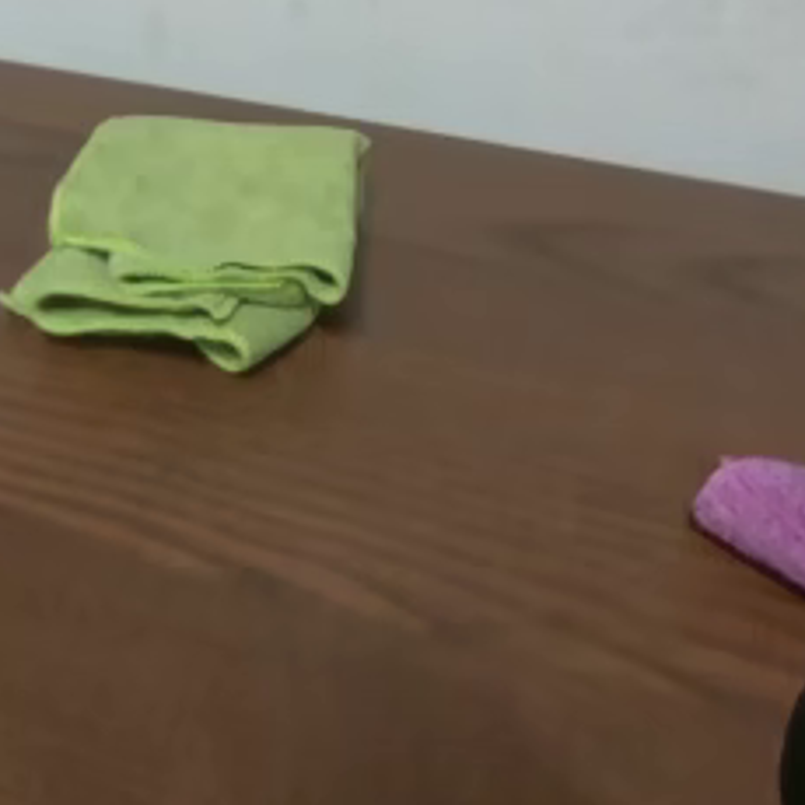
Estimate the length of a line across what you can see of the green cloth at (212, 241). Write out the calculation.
True span: about 11.6 cm
Edge pixels: (51, 224), (350, 256)
Apparent span = sqrt((350 - 51)^2 + (256 - 224)^2) = 301 px
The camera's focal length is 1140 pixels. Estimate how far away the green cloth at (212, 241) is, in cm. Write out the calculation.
Distance = focal length * true span / apparent span = 1140 * 11.6 / 301 = 43.9 cm
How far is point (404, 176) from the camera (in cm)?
57.3
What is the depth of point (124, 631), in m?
0.317
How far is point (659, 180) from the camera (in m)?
0.591
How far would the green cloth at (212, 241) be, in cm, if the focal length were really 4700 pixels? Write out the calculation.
Distance = focal length * true span / apparent span = 4700 * 11.6 / 301 = 181.1 cm
